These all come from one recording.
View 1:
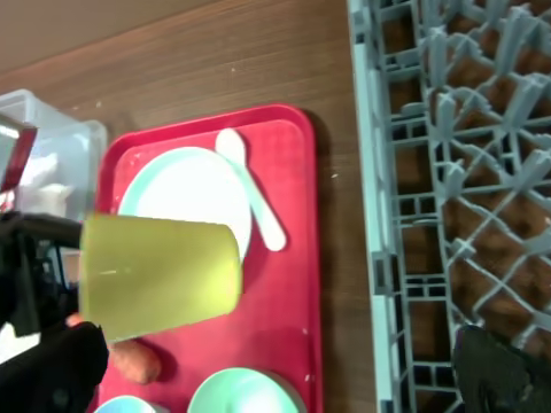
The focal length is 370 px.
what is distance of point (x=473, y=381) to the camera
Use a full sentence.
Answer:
The camera depth at point (x=473, y=381) is 3.4 inches.
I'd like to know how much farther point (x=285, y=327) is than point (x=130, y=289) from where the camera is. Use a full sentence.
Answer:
The depth gap between point (x=130, y=289) and the farther point (x=285, y=327) is 7.1 inches.
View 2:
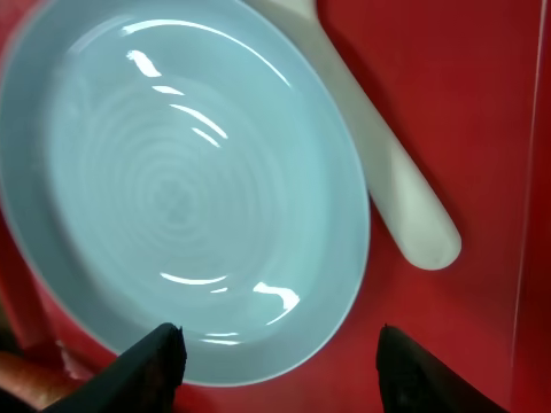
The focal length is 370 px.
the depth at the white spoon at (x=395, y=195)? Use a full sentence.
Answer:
The white spoon at (x=395, y=195) has a depth from the camera of 5.5 inches.
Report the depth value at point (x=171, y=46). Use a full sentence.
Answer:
Measured from the camera, point (x=171, y=46) is 6.0 inches away.
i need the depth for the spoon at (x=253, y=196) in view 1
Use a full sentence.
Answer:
The distance between the lens and the spoon at (x=253, y=196) in view 1 is 15.7 inches.
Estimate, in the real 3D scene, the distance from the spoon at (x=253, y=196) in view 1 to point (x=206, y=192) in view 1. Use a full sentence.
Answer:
A string stretched from the spoon at (x=253, y=196) in view 1 to point (x=206, y=192) in view 1 would measure 2.4 inches.
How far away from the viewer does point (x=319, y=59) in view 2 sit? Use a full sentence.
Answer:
The camera is separated from point (x=319, y=59) in view 2 by 5.1 inches.
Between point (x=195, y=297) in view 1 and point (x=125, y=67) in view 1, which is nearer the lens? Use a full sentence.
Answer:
Checking point (x=125, y=67) in view 1 against point (x=195, y=297) in view 1, the one with less depth is point (x=195, y=297) in view 1.
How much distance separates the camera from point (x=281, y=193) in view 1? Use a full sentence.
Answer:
As far as I can tell, point (x=281, y=193) in view 1 is 15.6 inches from the camera.
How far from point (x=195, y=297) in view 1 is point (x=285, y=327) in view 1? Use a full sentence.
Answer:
Going straight from point (x=285, y=327) in view 1 to point (x=195, y=297) in view 1 covers 7.0 inches.
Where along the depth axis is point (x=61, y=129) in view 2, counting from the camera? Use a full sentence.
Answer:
Along the camera's viewing axis, point (x=61, y=129) in view 2 is 7.3 inches out.
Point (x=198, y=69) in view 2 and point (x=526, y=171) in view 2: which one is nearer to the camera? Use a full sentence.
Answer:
Checking point (x=198, y=69) in view 2 against point (x=526, y=171) in view 2, the one with less depth is point (x=526, y=171) in view 2.
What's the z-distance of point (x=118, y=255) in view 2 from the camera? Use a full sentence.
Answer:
As far as I can tell, point (x=118, y=255) in view 2 is 8.0 inches from the camera.
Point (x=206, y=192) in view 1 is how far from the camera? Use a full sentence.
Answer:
Relative to the camera, point (x=206, y=192) in view 1 sits at a depth of 16.8 inches.
